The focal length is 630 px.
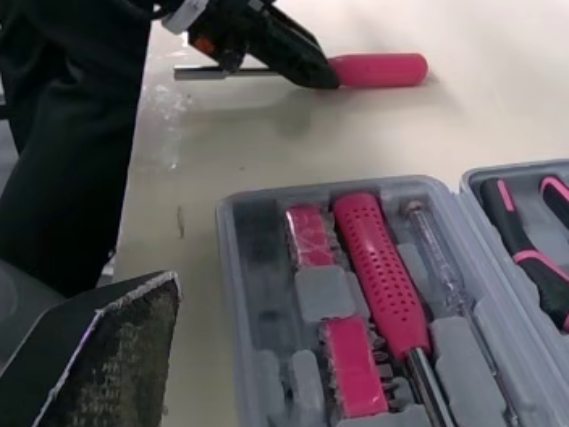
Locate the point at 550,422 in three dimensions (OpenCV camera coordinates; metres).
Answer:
(0.099, 0.078, 0.227)

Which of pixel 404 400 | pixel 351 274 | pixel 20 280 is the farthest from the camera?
pixel 20 280

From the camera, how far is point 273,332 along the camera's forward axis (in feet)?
0.888

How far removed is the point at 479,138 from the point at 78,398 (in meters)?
0.388

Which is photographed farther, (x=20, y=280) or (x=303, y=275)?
(x=20, y=280)

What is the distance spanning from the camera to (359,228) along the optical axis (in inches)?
12.00

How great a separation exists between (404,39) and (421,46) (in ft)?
0.051

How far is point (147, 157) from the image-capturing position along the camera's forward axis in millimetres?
396

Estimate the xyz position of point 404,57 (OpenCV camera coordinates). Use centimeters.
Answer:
(8.5, -11.0, 45.3)

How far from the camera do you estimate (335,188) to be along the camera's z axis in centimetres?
32.5

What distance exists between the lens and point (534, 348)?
249 millimetres

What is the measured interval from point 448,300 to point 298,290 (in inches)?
2.70

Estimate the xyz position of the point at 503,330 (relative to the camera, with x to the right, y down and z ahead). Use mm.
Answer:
(91, 48, 258)

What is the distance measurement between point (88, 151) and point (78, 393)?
840 millimetres

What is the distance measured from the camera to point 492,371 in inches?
9.80

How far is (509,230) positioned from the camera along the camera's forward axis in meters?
0.301

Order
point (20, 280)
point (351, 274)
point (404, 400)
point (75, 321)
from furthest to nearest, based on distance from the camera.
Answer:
point (20, 280) → point (351, 274) → point (404, 400) → point (75, 321)

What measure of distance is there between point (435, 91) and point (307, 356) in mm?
276

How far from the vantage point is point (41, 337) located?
0.071 m

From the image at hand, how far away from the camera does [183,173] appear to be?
0.383 m

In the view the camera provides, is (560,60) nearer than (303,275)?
No

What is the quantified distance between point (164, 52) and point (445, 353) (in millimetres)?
347

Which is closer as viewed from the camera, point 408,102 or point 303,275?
point 303,275
